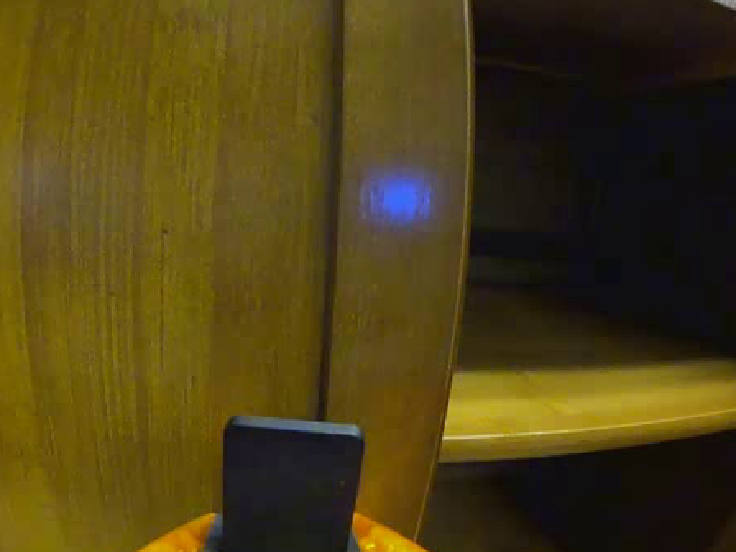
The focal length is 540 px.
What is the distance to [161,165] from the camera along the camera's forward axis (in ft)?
0.450

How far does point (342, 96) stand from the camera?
0.141 metres

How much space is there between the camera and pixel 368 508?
0.529 feet

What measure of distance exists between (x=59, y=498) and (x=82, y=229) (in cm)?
11.7

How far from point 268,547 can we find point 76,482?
0.092 metres

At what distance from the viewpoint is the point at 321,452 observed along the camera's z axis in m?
0.113

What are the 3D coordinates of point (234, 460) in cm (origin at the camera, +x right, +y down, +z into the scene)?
(-3.0, 4.9, 11.3)

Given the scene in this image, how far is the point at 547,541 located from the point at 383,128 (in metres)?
0.540

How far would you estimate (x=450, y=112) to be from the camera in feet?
0.475

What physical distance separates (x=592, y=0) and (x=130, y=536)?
0.350 metres

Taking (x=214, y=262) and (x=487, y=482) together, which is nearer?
(x=214, y=262)

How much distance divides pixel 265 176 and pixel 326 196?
19 millimetres

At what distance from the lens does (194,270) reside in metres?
0.145

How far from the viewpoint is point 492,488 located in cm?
59.7

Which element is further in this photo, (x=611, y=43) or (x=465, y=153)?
(x=611, y=43)

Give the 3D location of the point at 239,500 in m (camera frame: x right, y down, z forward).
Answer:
(-0.029, 0.061, 0.112)

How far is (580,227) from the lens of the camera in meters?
0.533

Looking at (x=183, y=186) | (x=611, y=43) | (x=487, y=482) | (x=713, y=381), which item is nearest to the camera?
(x=183, y=186)

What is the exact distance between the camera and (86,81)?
129 mm

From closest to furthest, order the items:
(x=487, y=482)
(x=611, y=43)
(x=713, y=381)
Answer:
(x=713, y=381) < (x=611, y=43) < (x=487, y=482)

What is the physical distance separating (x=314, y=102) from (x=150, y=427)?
128 mm

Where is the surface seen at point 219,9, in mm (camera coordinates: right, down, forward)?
(-40, -90, 131)
